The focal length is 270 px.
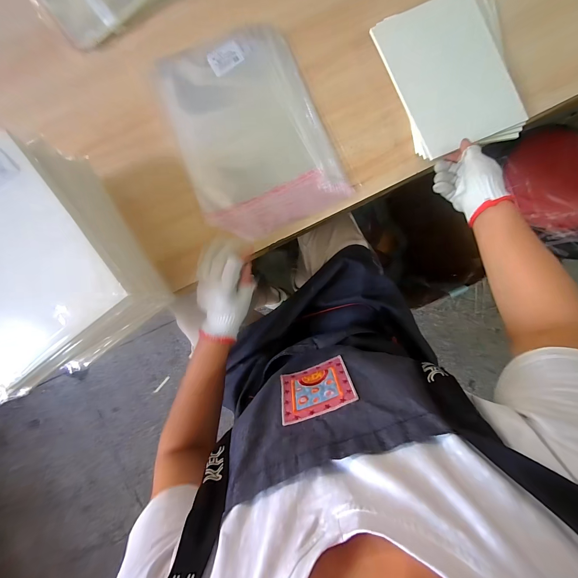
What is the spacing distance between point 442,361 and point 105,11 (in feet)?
5.17

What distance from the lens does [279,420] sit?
0.898 ft

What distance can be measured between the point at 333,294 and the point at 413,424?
335mm

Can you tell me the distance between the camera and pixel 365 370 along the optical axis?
0.957 ft

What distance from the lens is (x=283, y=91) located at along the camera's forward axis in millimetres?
476

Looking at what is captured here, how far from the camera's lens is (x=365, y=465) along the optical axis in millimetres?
201

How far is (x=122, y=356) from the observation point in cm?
137.8

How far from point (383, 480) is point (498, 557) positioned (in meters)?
0.07

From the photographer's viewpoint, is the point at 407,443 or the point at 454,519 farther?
the point at 407,443

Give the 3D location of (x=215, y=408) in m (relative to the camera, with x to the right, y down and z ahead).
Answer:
(-0.115, 0.188, 0.418)

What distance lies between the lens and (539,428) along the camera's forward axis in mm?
189

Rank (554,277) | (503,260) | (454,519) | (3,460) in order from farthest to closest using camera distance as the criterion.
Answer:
(3,460) > (503,260) > (554,277) > (454,519)

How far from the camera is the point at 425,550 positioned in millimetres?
144

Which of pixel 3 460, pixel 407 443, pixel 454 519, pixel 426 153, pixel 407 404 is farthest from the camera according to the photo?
pixel 3 460

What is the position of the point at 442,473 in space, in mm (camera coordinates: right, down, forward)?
(103, 123, 179)

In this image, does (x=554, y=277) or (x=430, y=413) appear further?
(x=554, y=277)

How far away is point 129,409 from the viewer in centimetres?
129.5

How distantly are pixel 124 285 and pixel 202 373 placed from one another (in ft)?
0.56

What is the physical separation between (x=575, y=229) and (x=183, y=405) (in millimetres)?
1006

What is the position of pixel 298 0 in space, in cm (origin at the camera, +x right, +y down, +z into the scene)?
(2.0, -60.4, 55.8)

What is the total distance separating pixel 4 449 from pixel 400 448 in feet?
5.66

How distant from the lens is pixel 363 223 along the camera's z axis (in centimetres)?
116.7

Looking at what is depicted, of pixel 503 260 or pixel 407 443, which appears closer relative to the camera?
pixel 407 443
